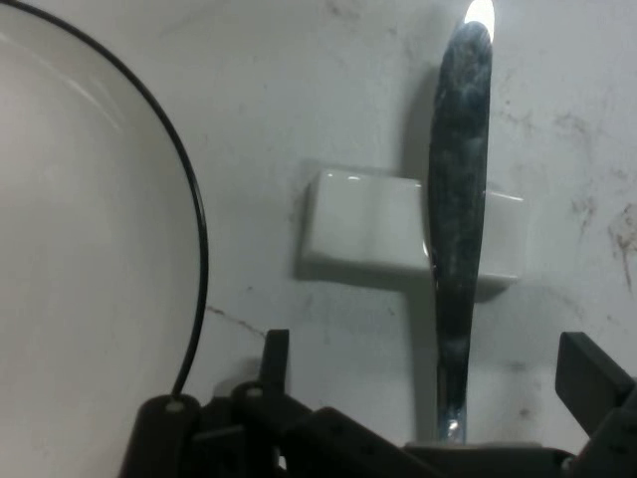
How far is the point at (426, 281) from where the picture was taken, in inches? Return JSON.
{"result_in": 8.1}

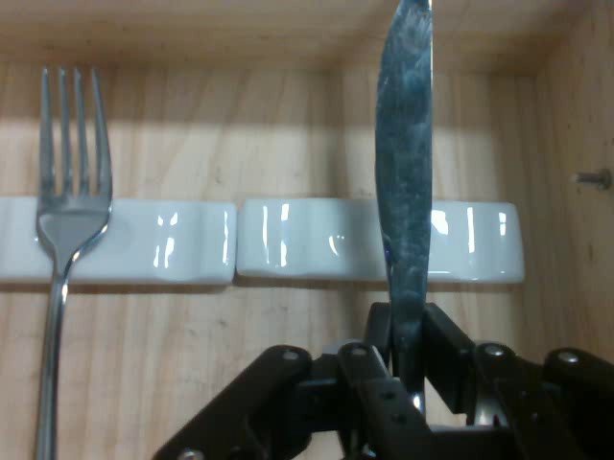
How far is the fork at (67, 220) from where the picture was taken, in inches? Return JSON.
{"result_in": 8.7}

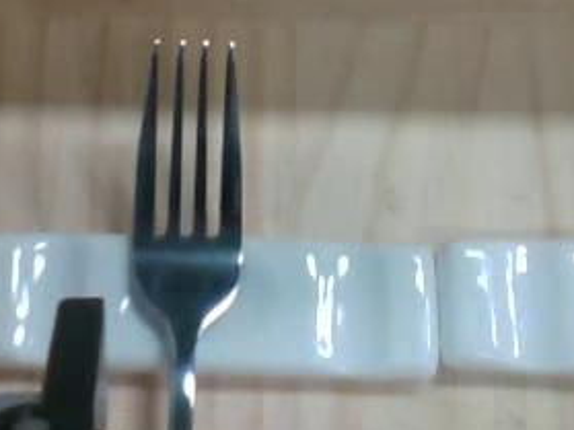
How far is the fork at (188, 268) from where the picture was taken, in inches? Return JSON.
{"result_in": 12.0}

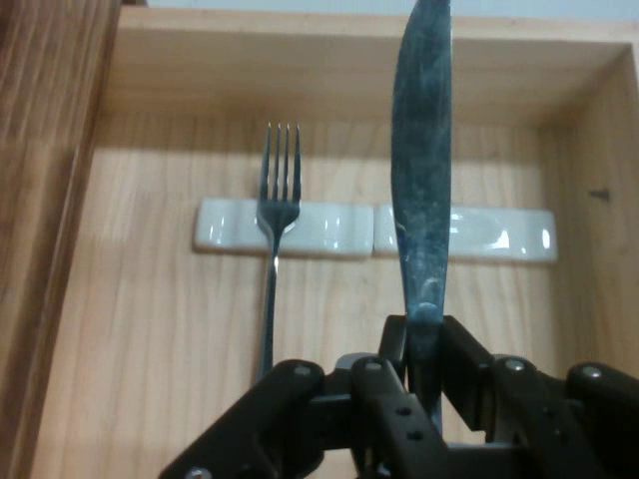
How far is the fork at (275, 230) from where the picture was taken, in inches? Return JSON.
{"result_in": 15.1}

